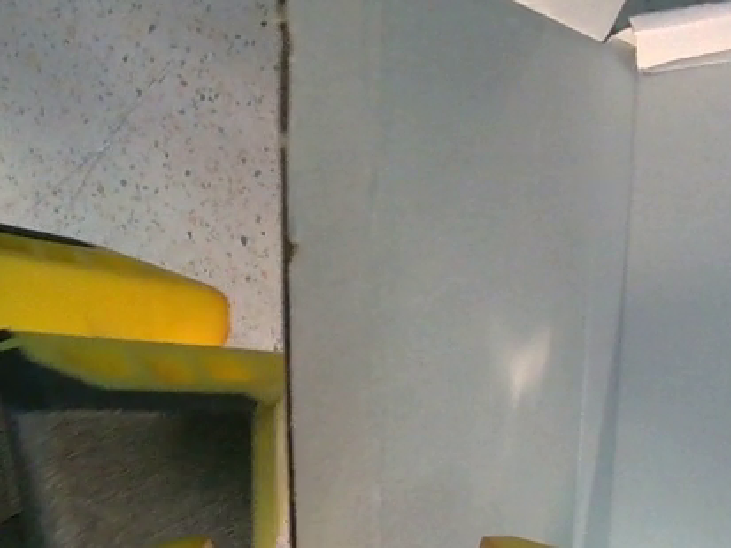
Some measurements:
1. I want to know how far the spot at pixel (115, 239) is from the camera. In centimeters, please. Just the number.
32.0
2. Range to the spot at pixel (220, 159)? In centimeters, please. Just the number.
29.0
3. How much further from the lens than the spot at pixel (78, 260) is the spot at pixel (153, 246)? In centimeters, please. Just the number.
15.8
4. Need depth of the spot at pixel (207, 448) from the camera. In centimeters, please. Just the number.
10.2
